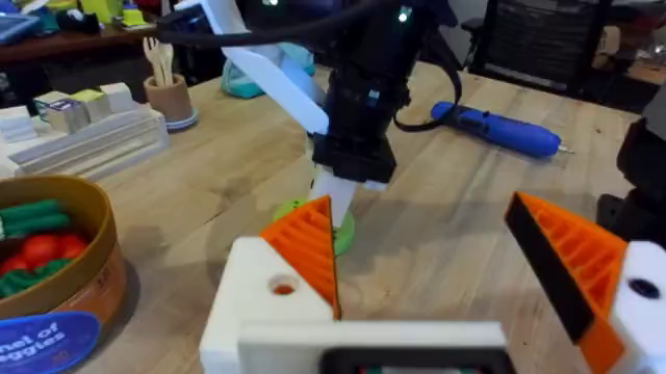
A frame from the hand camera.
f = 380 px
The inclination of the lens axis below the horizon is 36°.
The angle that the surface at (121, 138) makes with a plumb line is 18°.
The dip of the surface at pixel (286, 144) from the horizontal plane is 0°.
